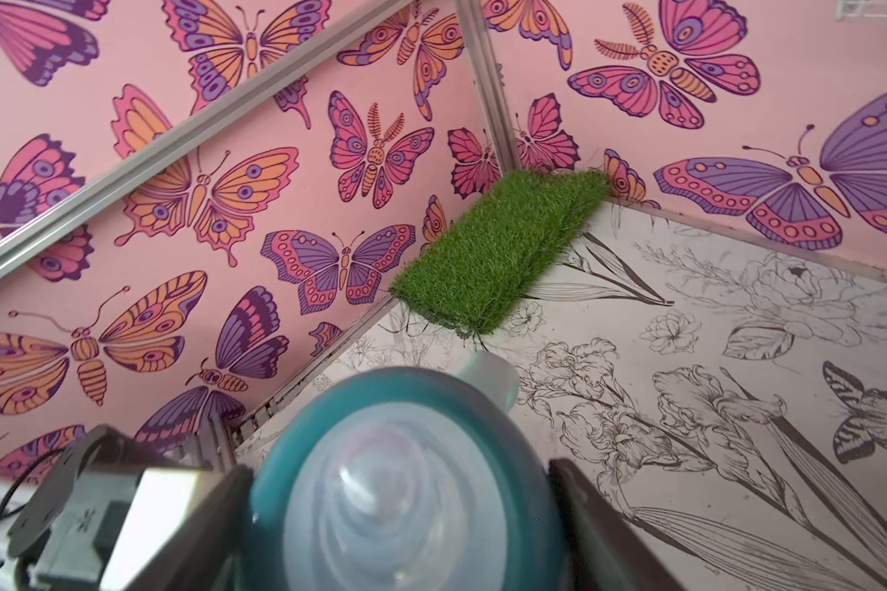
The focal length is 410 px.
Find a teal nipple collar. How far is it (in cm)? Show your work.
Position in the image: (273, 465)
Edges: (250, 495), (553, 495)
Apparent size = 553 - 250 = 303 px
Real size ≈ 6.1 cm
Depth = focal length × real size / apparent size = 410 × 6.1 / 303 = 8.3 cm
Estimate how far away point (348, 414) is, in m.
0.084
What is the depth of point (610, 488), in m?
0.406
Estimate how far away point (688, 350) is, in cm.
46.6
